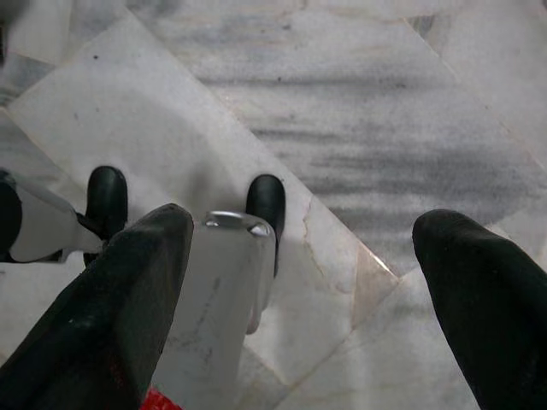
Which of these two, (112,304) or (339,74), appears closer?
(112,304)

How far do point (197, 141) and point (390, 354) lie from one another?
20.60 inches

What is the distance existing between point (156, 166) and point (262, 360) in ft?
1.327

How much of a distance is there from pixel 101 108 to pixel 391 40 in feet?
1.705

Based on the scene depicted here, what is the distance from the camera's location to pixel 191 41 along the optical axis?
1.964 ft

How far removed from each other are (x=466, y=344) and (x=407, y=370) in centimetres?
66.0

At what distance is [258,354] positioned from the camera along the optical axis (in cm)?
64.2

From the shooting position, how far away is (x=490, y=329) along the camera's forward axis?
0.221ft

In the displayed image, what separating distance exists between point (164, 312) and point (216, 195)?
0.550m

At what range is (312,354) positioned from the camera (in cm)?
64.1

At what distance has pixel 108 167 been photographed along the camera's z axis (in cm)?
61.2

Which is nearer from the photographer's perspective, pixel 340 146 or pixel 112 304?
pixel 112 304

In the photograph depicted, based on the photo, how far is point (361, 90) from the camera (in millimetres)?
602

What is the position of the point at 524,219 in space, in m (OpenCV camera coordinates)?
(0.445, 0.031, 0.617)

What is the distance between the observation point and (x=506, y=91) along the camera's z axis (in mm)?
597

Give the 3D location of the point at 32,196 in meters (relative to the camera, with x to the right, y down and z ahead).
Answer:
(-0.256, -0.006, 0.364)

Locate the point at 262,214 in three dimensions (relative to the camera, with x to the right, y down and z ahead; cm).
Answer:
(-2.1, 2.1, 59.0)

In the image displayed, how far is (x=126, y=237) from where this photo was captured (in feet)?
0.244

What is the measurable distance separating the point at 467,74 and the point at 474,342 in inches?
25.55

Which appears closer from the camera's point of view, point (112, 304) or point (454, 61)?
point (112, 304)

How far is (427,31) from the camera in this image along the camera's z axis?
0.591 meters
